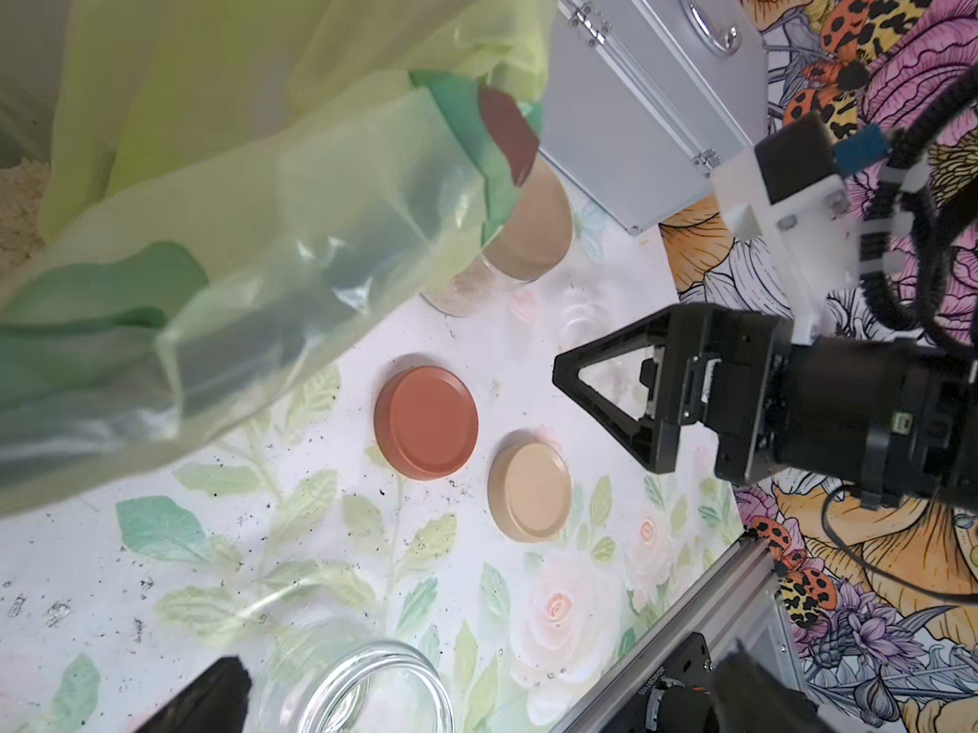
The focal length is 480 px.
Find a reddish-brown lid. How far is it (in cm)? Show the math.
Pixel: (424, 410)
Edges: (375, 435), (476, 410)
Span in the image = sqrt((476 - 375)^2 + (435 - 410)^2) = 104 px
Real span ≈ 8.4 cm
Distance from the camera = focal length * real span / span in the image = 480 * 8.4 / 104 = 38.8 cm
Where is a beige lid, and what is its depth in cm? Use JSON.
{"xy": [529, 475], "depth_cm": 41.5}
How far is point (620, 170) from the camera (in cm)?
51.7
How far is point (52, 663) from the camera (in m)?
0.237
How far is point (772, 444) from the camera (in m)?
0.213
